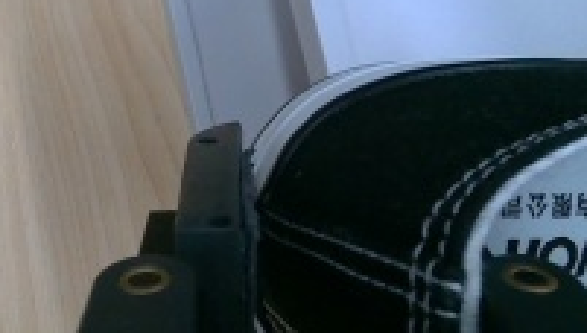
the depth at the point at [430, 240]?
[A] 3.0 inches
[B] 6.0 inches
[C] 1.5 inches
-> A
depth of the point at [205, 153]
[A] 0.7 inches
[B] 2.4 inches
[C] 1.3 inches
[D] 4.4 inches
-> D
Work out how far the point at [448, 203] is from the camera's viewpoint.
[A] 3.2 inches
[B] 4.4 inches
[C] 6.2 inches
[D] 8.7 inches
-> A
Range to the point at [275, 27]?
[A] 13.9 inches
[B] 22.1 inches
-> A
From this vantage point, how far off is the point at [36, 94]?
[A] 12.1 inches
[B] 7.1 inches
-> A
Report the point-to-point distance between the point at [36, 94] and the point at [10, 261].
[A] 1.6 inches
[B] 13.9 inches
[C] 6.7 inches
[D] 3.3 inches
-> D
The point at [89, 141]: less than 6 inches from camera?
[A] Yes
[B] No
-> B
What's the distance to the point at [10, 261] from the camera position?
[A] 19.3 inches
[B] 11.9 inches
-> B
